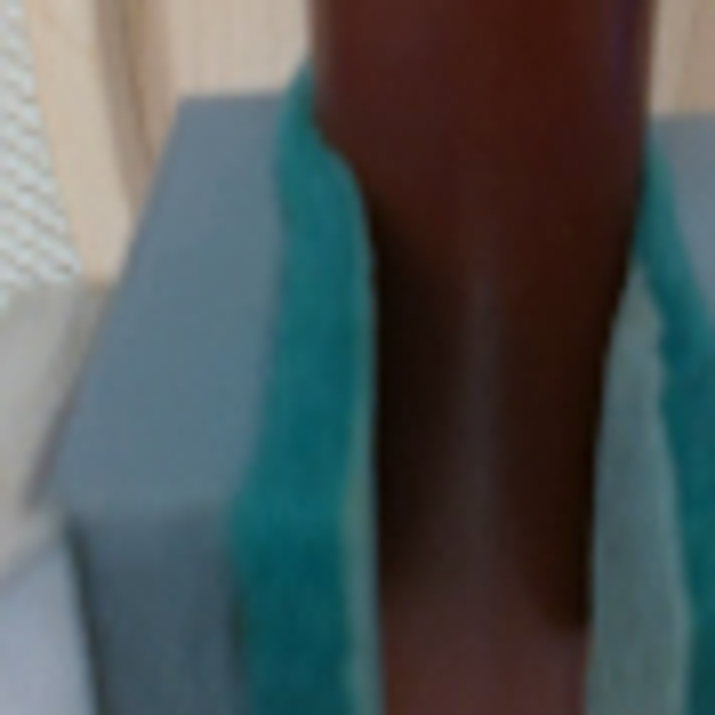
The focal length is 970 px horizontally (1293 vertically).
Report the depth value at the stick at pixel column 478, row 261.
a) 15.2cm
b) 1.7cm
c) 3.5cm
d) 7.3cm
-> d) 7.3cm
Range to the spot at column 510, row 333?
a) 7.5cm
b) 12.7cm
-> a) 7.5cm
For this image, determine the depth of the spot at column 269, row 20.
a) 42.1cm
b) 7.9cm
c) 13.8cm
d) 24.1cm
-> c) 13.8cm
